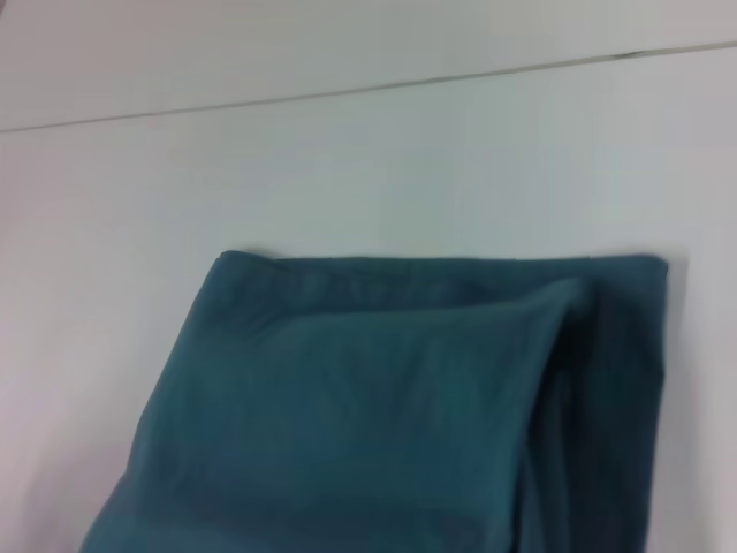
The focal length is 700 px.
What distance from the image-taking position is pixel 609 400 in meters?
0.301

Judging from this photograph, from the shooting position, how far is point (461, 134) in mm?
393

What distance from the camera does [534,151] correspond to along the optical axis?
0.364 m

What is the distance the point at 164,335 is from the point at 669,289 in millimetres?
309

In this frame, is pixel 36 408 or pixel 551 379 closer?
pixel 551 379

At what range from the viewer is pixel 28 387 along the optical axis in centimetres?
51.6

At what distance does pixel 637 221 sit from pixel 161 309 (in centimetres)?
30.6

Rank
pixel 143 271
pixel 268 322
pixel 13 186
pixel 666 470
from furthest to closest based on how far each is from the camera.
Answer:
pixel 13 186 → pixel 143 271 → pixel 268 322 → pixel 666 470

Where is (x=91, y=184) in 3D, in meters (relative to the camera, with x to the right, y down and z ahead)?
(-0.229, -0.075, 0.566)

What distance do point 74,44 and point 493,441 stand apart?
0.567 m

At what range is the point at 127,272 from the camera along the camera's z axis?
504 mm

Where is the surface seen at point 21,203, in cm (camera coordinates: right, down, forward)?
(-30.8, -6.5, 61.2)

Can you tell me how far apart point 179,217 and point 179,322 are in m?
0.082

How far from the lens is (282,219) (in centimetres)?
44.2

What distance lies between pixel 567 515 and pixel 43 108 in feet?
1.925

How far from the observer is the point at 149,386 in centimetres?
45.0

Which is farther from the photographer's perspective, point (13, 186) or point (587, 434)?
point (13, 186)

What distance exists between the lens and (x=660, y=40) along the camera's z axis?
0.350m

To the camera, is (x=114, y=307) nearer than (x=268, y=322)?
No

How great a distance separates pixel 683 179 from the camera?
0.320 m

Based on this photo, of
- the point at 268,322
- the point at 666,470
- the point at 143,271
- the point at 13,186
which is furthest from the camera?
the point at 13,186

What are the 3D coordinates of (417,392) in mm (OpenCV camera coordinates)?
(20, 56, 339)

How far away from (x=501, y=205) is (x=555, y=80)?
2.95 inches
